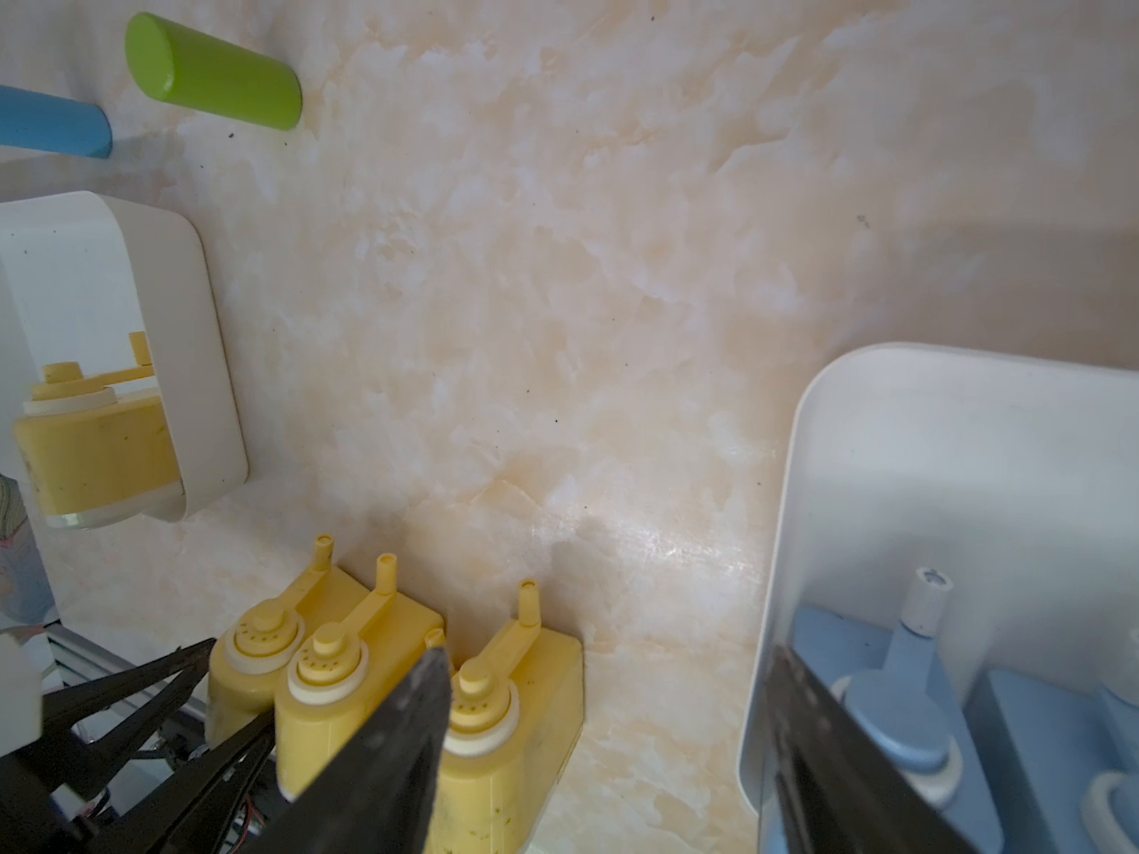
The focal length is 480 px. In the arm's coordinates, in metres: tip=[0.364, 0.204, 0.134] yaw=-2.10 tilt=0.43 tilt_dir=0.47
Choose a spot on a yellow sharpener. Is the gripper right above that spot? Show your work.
Yellow sharpener: pixel (250, 656)
Spot straight below the gripper: (712, 469)
Error right in the picture: about -0.216 m
Error up in the picture: about -0.102 m
Picture right, in the arm's axes = (cos(yaw), sin(yaw)) = (cos(-2.10), sin(-2.10)) = (-0.505, -0.863)
Picture up, in the arm's axes = (-sin(yaw), cos(yaw)) = (0.863, -0.505)
Move = error right * picture right + error up * picture up = -0.216 * (-0.505, -0.863) + (-0.102) * (0.863, -0.505) = (0.021, 0.238) m
Goal = tip + move = (0.364, 0.204) + (0.021, 0.238) = (0.385, 0.442) m
Length of the move = sqrt(0.021^2 + 0.238^2) = 0.239 m
Lined up (within 0.02 m)? 0.239 >= 0.02, so no
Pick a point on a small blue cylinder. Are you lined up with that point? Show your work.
Small blue cylinder: pixel (46, 129)
Spot straight below the gripper: (712, 469)
Error right in the picture: about -0.385 m
Error up in the picture: about 0.151 m
Picture right, in the arm's axes = (cos(yaw), sin(yaw)) = (cos(-2.10), sin(-2.10)) = (-0.505, -0.863)
Picture up, in the arm's axes = (-sin(yaw), cos(yaw)) = (0.863, -0.505)
Move = error right * picture right + error up * picture up = -0.385 * (-0.505, -0.863) + 0.151 * (0.863, -0.505) = (0.325, 0.256) m
Goal = tip + move = (0.364, 0.204) + (0.325, 0.256) = (0.689, 0.460) m
Length of the move = sqrt(0.325^2 + 0.256^2) = 0.414 m
Lined up (within 0.02 m)? 0.414 >= 0.02, so no
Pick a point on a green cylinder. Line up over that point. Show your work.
Green cylinder: pixel (189, 69)
Spot straight below the gripper: (712, 469)
Error right in the picture: about -0.214 m
Error up in the picture: about 0.152 m
Picture right, in the arm's axes = (cos(yaw), sin(yaw)) = (cos(-2.10), sin(-2.10)) = (-0.505, -0.863)
Picture up, in the arm's axes = (-sin(yaw), cos(yaw)) = (0.863, -0.505)
Move = error right * picture right + error up * picture up = -0.214 * (-0.505, -0.863) + 0.152 * (0.863, -0.505) = (0.239, 0.108) m
Goal = tip + move = (0.364, 0.204) + (0.239, 0.108) = (0.603, 0.312) m
Length of the move = sqrt(0.239^2 + 0.108^2) = 0.262 m
Already lined up (within 0.02 m)? 0.262 >= 0.02, so no
